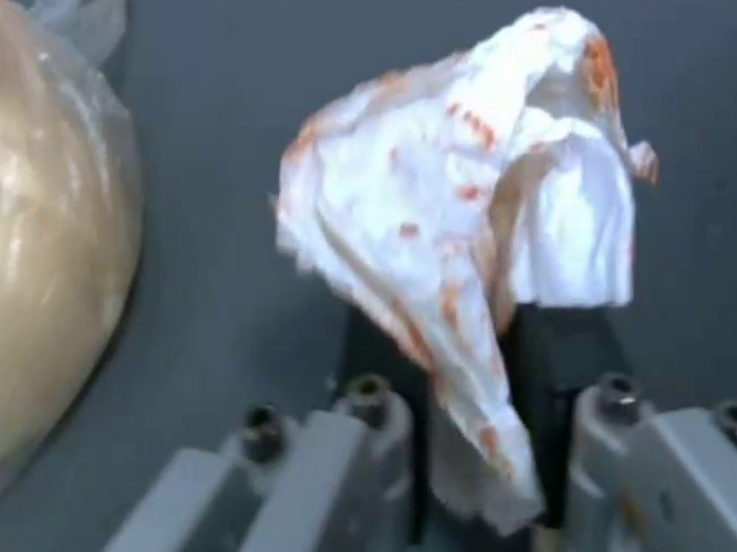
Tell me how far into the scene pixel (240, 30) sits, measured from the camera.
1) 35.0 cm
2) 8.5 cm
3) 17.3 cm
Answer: 3)
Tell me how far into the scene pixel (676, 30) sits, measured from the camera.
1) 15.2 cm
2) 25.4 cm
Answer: 1)
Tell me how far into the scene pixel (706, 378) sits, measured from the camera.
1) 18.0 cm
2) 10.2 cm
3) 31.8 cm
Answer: 2)
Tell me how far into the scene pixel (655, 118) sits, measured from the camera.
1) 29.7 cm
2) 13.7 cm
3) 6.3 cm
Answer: 2)
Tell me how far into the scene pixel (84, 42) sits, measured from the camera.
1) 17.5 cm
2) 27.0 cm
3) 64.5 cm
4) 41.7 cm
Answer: 1)
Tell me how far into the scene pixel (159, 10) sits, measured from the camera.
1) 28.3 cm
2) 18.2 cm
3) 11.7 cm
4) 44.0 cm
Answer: 2)
